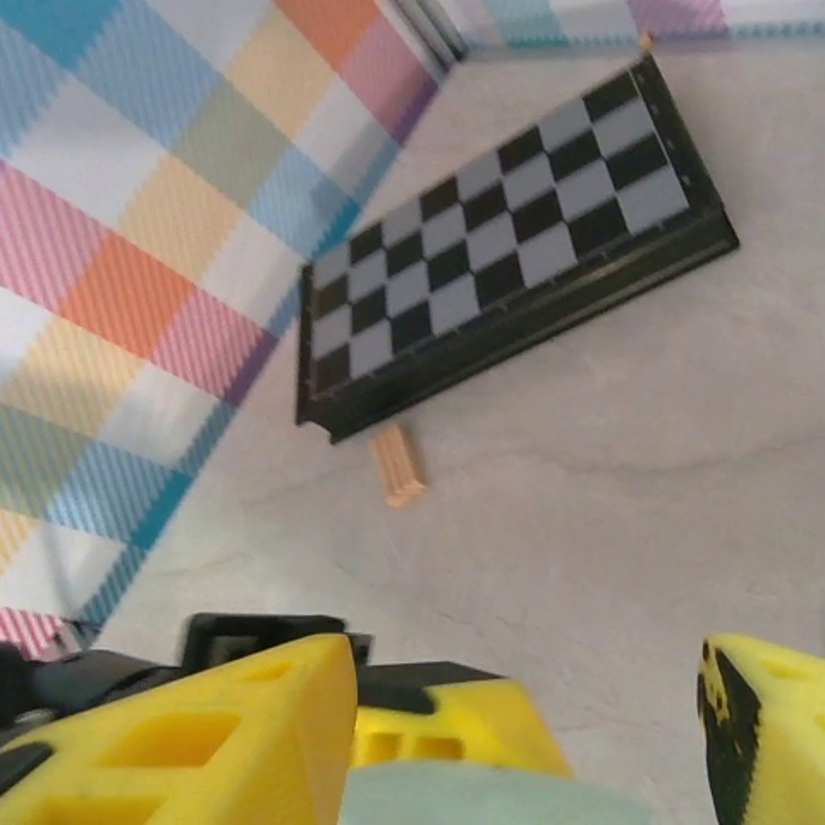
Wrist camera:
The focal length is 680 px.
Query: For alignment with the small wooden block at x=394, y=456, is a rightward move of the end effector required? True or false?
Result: False
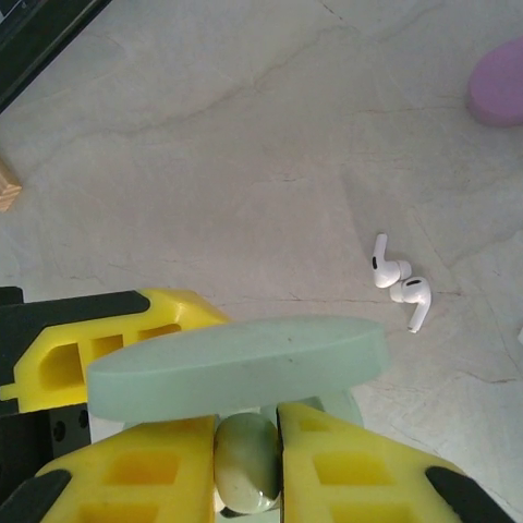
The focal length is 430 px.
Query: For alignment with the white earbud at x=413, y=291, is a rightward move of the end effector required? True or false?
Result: True
